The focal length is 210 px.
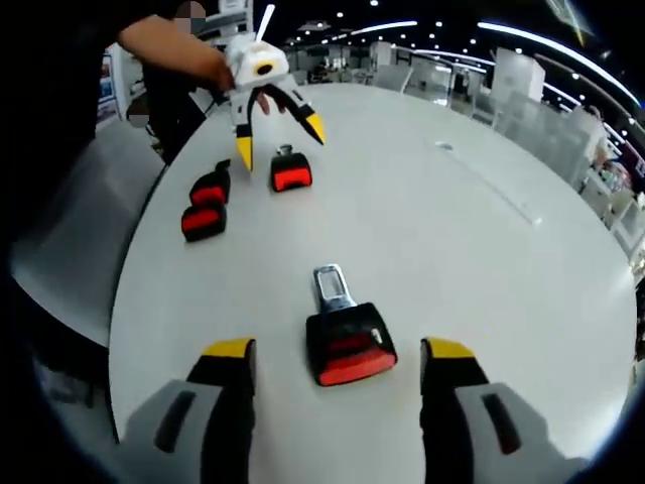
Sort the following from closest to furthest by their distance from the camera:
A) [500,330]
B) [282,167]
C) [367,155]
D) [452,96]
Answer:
[500,330] < [282,167] < [367,155] < [452,96]

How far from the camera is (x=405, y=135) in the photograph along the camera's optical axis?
41.3 centimetres

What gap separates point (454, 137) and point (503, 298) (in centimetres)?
48.3

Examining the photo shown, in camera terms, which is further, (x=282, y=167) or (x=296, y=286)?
(x=282, y=167)

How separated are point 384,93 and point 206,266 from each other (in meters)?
1.276

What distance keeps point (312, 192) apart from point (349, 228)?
0.078 meters

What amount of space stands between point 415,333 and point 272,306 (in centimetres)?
11.0

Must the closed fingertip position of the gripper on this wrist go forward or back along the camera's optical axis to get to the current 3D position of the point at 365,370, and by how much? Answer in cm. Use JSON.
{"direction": "back", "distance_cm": 2.3}

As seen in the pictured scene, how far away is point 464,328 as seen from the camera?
135 millimetres

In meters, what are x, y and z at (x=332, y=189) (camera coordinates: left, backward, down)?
(-0.002, -0.261, -0.072)

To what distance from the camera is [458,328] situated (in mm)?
136

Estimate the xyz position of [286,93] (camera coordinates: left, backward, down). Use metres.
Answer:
(0.062, -0.241, -0.218)

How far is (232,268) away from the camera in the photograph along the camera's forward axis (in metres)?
0.181

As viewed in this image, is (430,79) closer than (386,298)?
No

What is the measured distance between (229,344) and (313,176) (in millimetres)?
241

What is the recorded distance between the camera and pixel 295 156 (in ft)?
0.878

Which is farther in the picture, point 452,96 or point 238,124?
point 452,96

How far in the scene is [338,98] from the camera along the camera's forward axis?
767mm

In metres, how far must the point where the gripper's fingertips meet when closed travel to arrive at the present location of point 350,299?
0.032

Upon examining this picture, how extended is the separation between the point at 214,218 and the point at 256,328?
0.397ft

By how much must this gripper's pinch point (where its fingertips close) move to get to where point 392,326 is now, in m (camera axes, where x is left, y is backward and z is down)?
(-0.042, -0.018, -0.004)

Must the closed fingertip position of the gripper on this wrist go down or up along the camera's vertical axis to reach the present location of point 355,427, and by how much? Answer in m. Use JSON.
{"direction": "down", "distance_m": 0.051}

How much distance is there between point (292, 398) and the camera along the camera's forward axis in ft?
0.361

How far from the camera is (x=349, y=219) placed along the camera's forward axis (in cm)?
22.1

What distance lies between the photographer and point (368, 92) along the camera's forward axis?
0.949 metres

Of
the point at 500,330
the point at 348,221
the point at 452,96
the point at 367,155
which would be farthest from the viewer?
the point at 452,96

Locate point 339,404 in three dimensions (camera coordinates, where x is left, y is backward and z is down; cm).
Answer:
(-0.6, -10.7, 10.0)
